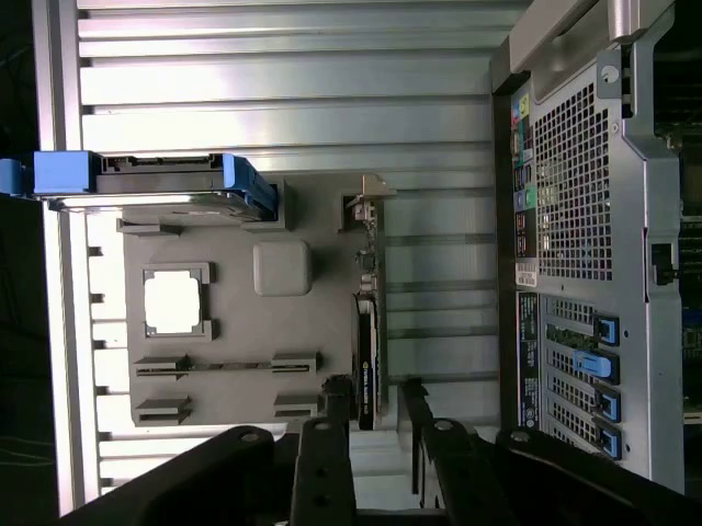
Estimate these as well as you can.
### How far back is the spot at pixel (284, 56) relative to the gpu seen at (370, 330), as seen by the camera in centimeters?
The spot at pixel (284, 56) sits 7.5 centimetres further back.

### how far is the spot at pixel (604, 327) from the gpu seen at (370, 330) in real life
Answer in centimeters.
Roughly 13.8 centimetres.

### Which sits closer to the camera, the spot at pixel (556, 345) or the spot at pixel (672, 478), in this frame?
Going with the spot at pixel (672, 478).

### Which one is deeper in the image, the spot at pixel (46, 467) or the spot at pixel (51, 327)?
The spot at pixel (46, 467) is the more distant one.

### Distance of the spot at pixel (178, 467) from the lens in centimeters?
The camera is 8.6 centimetres from the spot at pixel (178, 467).

### Need depth of the spot at pixel (604, 327) from the camera. Answer in centimeters.
It's about 23.7 centimetres away.

